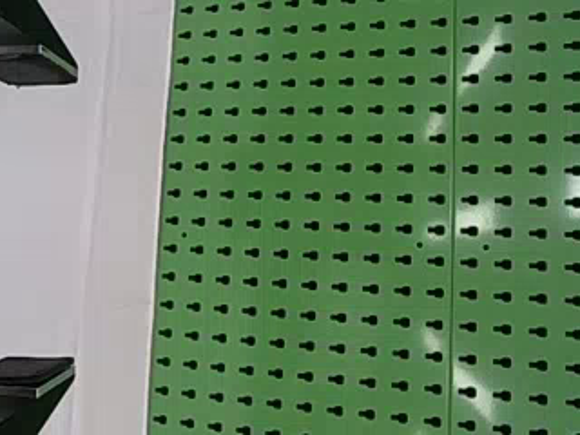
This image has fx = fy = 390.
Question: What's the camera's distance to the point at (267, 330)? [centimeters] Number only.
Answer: 66.0

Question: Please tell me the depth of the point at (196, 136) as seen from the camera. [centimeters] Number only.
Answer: 70.1

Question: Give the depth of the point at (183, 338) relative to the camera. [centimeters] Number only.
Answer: 67.2

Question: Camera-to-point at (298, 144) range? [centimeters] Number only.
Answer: 68.1

